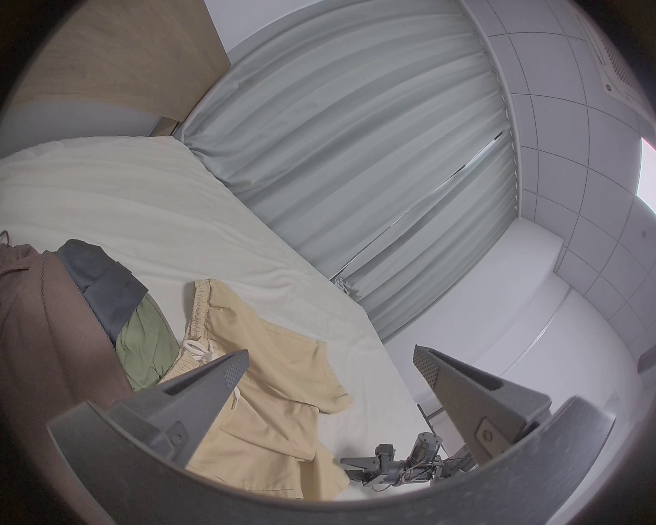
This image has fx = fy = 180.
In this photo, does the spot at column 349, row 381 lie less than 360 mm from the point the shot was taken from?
No.
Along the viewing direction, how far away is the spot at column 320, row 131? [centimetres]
~84.6 cm.
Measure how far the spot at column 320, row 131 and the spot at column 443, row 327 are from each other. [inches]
~90.6 in.
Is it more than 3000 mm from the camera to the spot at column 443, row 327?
No.
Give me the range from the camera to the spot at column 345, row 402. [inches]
~16.6 in.
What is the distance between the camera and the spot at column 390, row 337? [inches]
~84.3 in.
